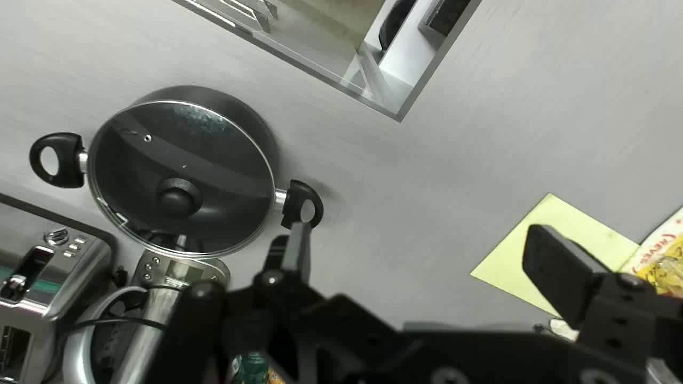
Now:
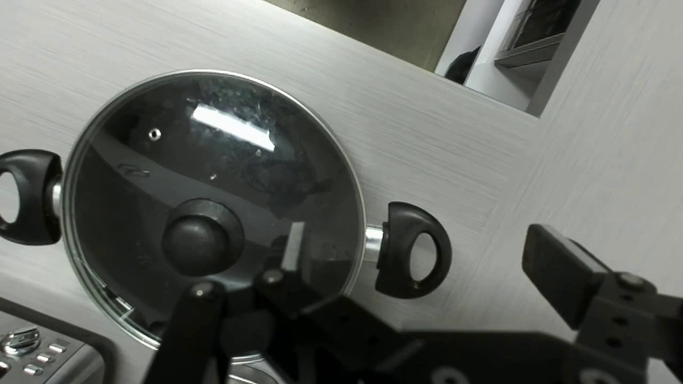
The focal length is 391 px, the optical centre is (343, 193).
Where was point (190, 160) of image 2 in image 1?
[169, 153]
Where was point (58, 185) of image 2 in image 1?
[83, 155]
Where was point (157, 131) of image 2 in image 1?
[149, 136]
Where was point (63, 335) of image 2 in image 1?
[82, 232]
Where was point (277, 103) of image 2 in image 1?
[223, 125]
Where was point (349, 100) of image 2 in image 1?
[276, 99]
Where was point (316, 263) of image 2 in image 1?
[246, 211]
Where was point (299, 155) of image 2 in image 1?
[236, 155]
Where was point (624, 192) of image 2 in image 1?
[448, 172]
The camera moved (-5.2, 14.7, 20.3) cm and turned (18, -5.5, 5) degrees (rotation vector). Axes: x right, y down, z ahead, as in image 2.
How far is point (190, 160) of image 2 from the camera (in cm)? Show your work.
Match in image 1: (169, 153)
Lens distortion: small
With the camera's turn undone = (169, 153) rotated by (-18, 5.5, -5) degrees = (212, 290)
Parallax in y = 290 - 160 = 130 px
Pixels from centre = 290 - 193 = 97 px
Depth = (focal length * move down - pixels from centre * move ahead) / parallax = (391 * 14.7 - 97 * 20.3) / 130 = (5747.7 - 1969.1) / 130 = 3778.6 / 130 = 29.1 cm
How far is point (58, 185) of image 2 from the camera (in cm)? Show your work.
Match in image 1: (83, 155)
Lens distortion: small
With the camera's turn undone = (83, 155) rotated by (-18, 5.5, -5) degrees = (131, 299)
Parallax in y = 299 - 185 = 114 px
Pixels from centre = 299 - 193 = 106 px
Depth = (focal length * move down - pixels from centre * move ahead) / parallax = (391 * 14.7 - 106 * 20.3) / 114 = (5747.7 - 2151.8) / 114 = 3595.9 / 114 = 31.5 cm
